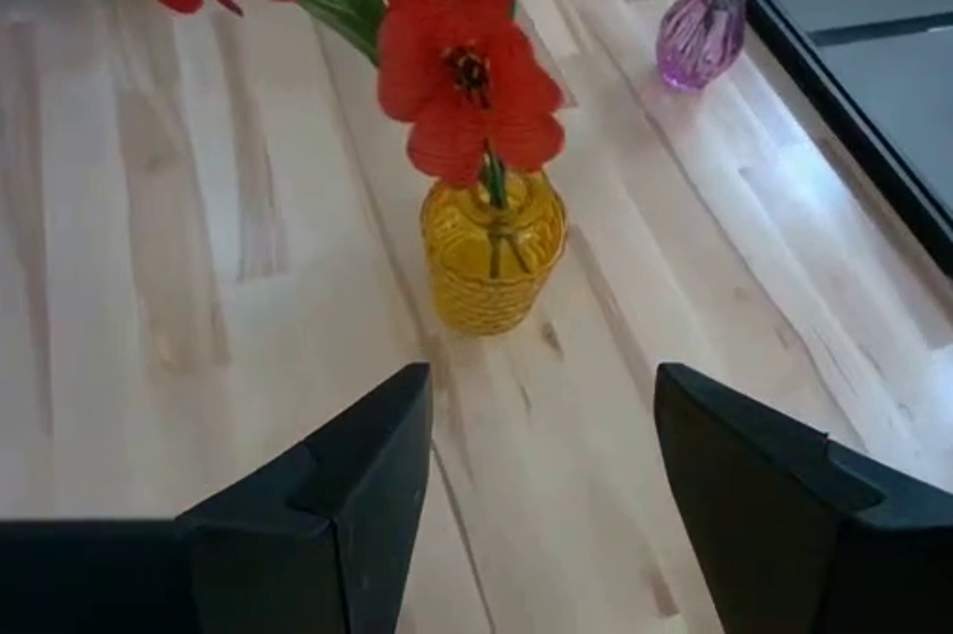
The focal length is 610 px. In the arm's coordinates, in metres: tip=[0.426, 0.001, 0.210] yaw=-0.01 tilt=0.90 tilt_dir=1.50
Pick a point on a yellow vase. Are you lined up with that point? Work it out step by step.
Yellow vase: pixel (496, 248)
Where the gripper would land if lowered straight down: (491, 556)
Error right in the image: about -0.004 m
Error up in the image: about 0.121 m
Image right, in the arm's axes = (cos(yaw), sin(yaw)) = (cos(-0.01), sin(-0.01)) = (1.000, -0.010)
Image up, in the arm's axes = (-sin(yaw), cos(yaw)) = (0.010, 1.000)
Move = error right * image right + error up * image up = -0.004 * (1.000, -0.010) + 0.121 * (0.010, 1.000) = (-0.003, 0.121) m
Goal = tip + move = (0.426, 0.001) + (-0.003, 0.121) = (0.423, 0.122) m
Distance to move = sqrt((-0.003)^2 + 0.121^2) = 0.121 m
Lined up (within 0.02 m)? 0.121 >= 0.02, so no
